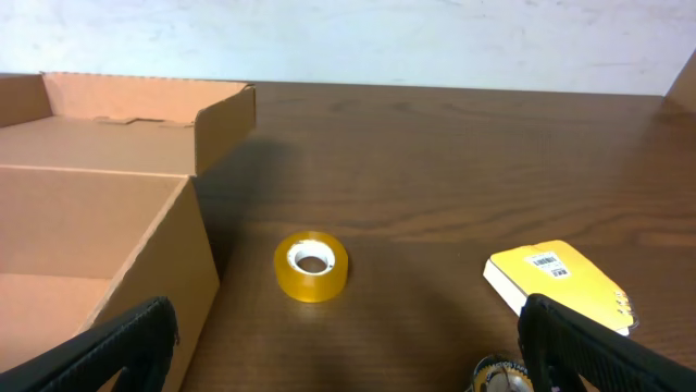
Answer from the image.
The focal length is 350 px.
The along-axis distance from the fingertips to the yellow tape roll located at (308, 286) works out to 5.0 in.
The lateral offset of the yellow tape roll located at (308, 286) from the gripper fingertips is 1.0 in to the left.
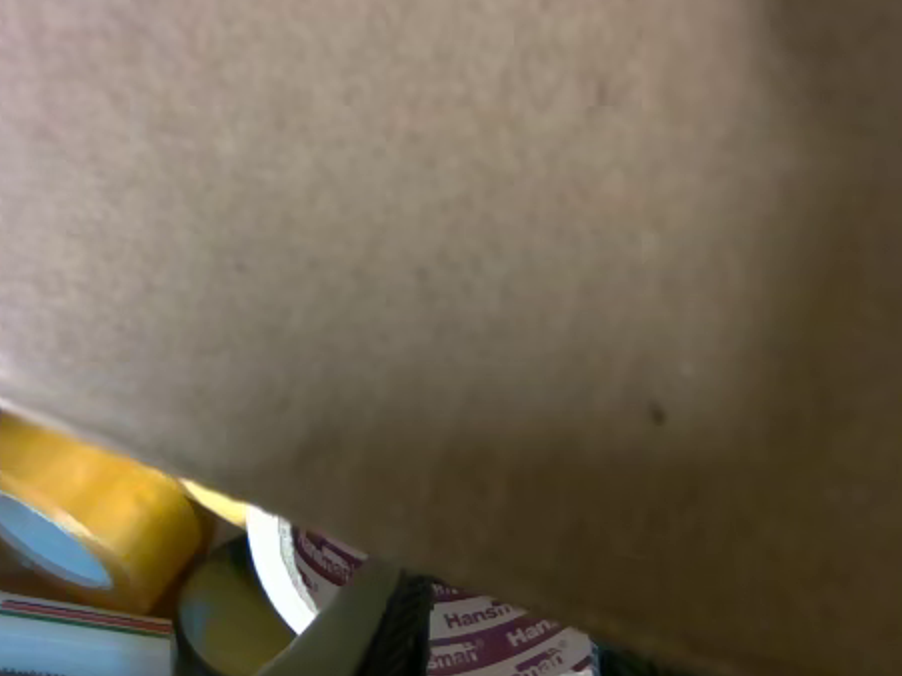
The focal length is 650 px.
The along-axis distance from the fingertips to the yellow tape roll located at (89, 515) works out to 1.4 in.
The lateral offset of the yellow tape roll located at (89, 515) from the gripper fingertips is 3.5 in to the left.
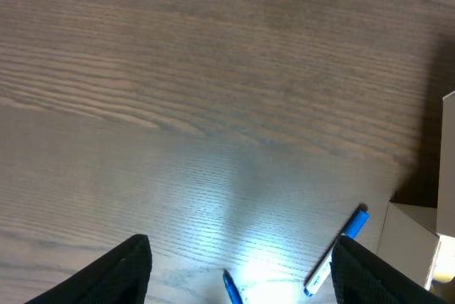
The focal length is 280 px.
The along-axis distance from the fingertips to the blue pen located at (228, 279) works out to 7.7 in.
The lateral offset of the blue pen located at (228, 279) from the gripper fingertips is 0.5 in to the left.
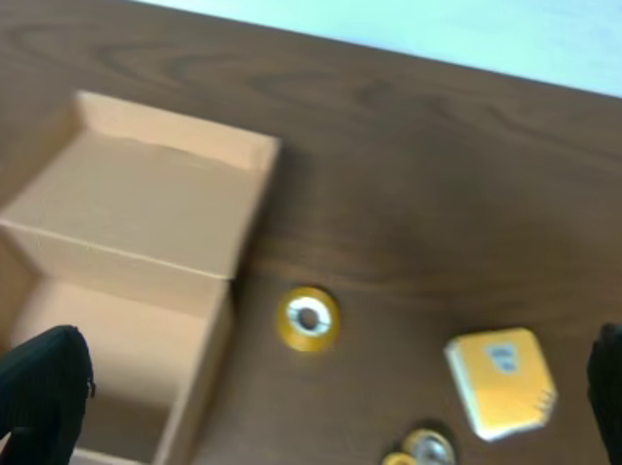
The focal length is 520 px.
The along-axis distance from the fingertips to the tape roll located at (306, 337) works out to 11.2 in.
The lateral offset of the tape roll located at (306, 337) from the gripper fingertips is 1.1 in to the left.
